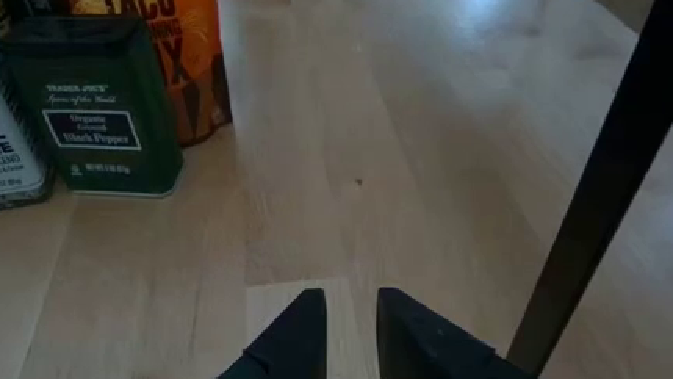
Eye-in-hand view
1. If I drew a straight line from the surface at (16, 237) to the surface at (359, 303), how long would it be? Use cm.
approximately 17.0 centimeters
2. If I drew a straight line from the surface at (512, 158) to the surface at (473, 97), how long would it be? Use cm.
approximately 6.2 centimeters
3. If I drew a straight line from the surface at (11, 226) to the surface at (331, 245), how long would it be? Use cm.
approximately 16.0 centimeters
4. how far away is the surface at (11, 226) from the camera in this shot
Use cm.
approximately 24.1 centimeters
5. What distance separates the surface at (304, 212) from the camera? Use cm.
approximately 24.7 centimeters
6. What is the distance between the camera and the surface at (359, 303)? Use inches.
approximately 8.1 inches
